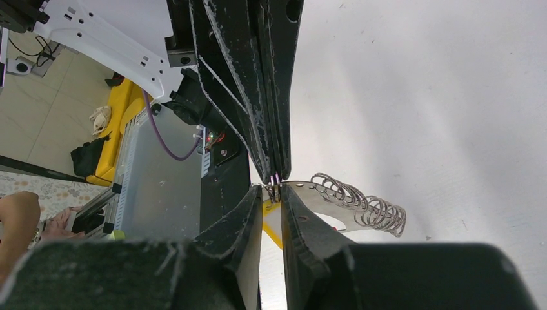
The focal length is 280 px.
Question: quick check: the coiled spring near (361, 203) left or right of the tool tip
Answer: Right, no doubt.

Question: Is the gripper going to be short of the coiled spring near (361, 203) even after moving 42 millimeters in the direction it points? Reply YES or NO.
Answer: NO.

